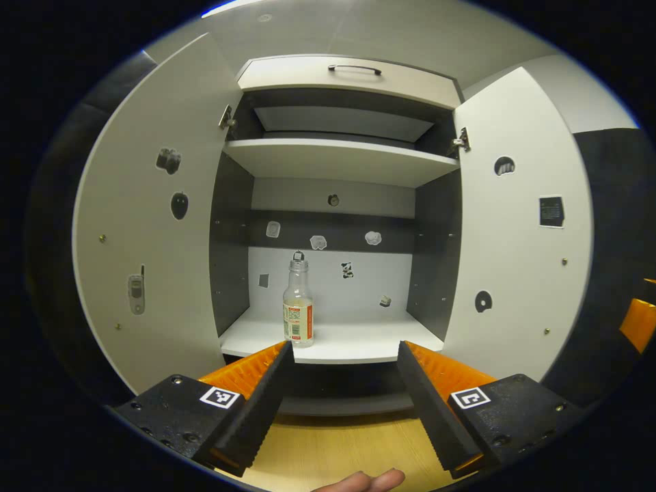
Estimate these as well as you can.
The depth of the open cabinet seen at (335, 157) is 42.1 centimeters.
The segment joining the open cabinet seen at (335, 157) and point (503, 136) has a length of 32.7 centimeters.
Measured in 3D, the distance from point (339, 161) to point (266, 219) is 28.4 centimeters.
Point (266, 219) has a depth from the camera of 60.7 centimeters.
Subtracting the depth of point (371, 380) from that of point (266, 178) gives 10.6 centimeters.
Point (371, 380) and point (341, 132) are 83.7 centimeters apart.
Checking point (503, 136) against point (339, 161), the one with less depth is point (503, 136).
